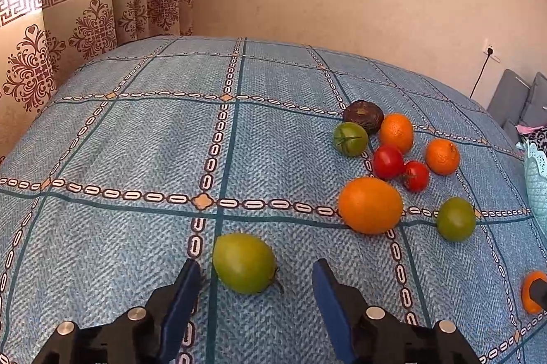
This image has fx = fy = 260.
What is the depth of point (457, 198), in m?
0.150
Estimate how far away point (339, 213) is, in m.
0.165
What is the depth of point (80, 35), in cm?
32.9
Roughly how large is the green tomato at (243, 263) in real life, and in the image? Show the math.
Physical size ≈ 3.0 cm
Edges: (212, 257), (275, 269)
Apparent size = √((275 - 212)² + (269 - 257)²) = 64 px
